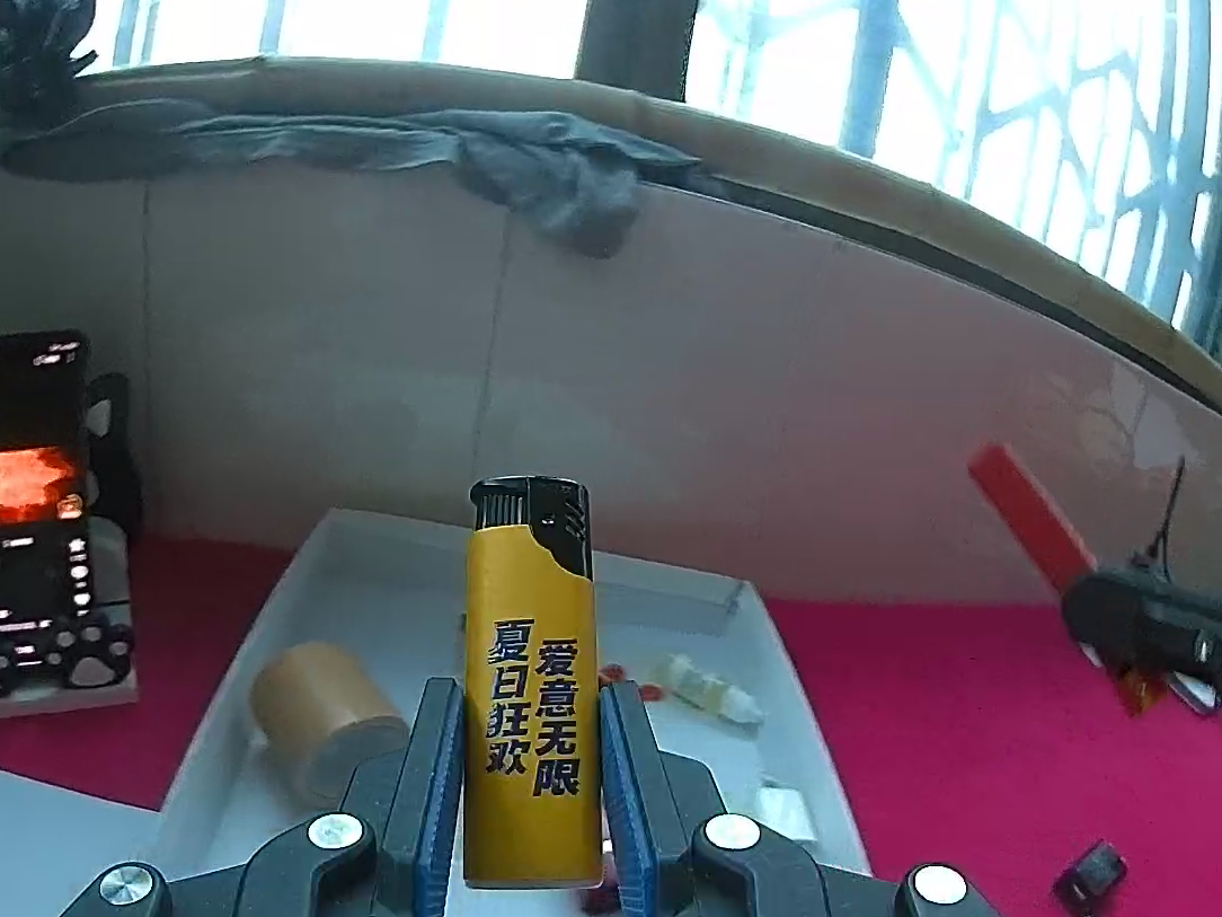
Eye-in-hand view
For a two-finger grasp, how wide is the yellow lighter in inches?
-> 1 in
Compute the norm of the vector from the yellow lighter at pixel (531,690) to the tape roll at pixel (322,719).
[A] 10 in [B] 6 in
-> B
The tape roll or the yellow lighter: which one is farther away from the camera?
[A] the yellow lighter [B] the tape roll
-> B
